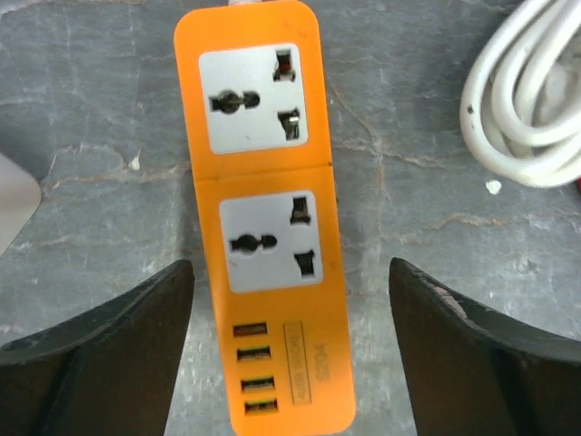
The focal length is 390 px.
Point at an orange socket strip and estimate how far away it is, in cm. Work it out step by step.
Location: (281, 322)
Opposite edges: (202, 228), (337, 213)
Apparent span = sqrt((337 - 202)**2 + (228 - 213)**2) = 136 px
Physical span ~ 4.8 cm
Depth = focal length * physical span / apparent span = 390 * 4.8 / 136 = 13.8 cm
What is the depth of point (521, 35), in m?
0.14
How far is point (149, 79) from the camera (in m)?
0.16
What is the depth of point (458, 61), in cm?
16.8
